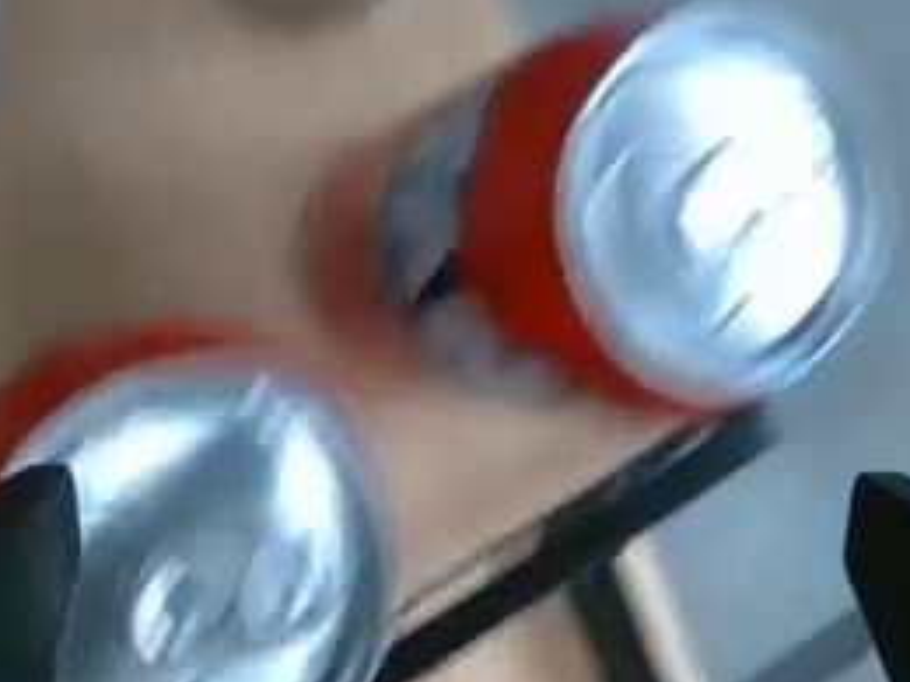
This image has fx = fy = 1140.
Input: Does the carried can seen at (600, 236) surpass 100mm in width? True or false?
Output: false
